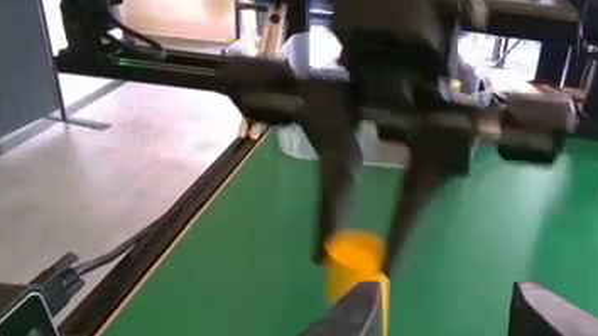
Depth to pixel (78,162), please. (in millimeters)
2310 millimeters
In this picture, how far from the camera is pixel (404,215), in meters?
0.26 meters
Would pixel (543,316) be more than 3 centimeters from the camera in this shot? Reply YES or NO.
YES
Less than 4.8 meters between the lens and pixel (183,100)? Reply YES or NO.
YES
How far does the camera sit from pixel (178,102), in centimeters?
291 centimeters
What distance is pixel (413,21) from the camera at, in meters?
0.23 meters
